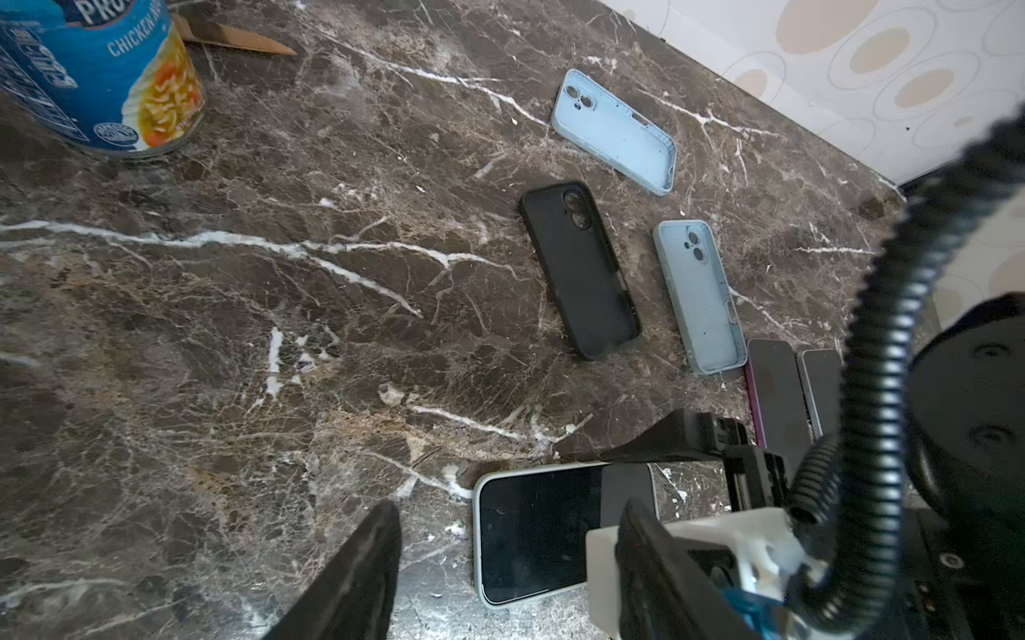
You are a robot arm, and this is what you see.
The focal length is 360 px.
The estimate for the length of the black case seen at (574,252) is 14.9 centimetres.
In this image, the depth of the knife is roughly 25.0 centimetres.
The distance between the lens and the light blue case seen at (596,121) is 37.7 centimetres.
